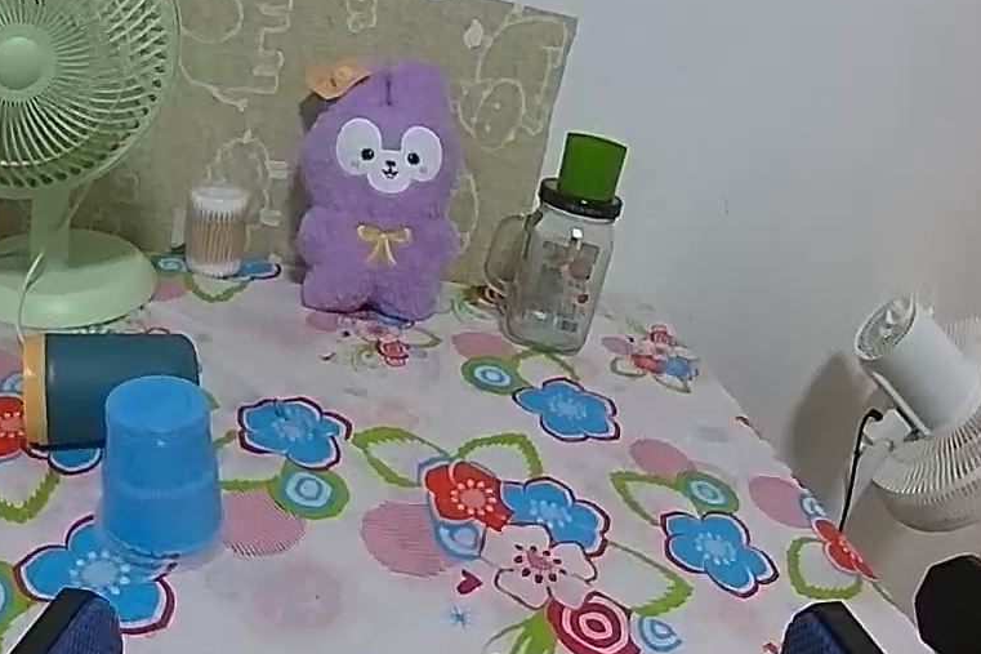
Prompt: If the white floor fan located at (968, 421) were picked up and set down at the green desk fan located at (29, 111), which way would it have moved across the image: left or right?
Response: Left.

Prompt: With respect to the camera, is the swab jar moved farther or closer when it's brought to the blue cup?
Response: Closer.

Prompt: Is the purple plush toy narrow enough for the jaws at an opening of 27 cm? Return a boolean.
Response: True

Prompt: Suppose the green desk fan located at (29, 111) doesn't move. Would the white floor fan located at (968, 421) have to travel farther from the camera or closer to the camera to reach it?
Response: Closer.

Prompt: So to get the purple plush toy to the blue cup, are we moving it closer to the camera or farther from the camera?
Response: Closer.

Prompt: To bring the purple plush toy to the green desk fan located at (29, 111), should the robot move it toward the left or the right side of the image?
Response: Left.

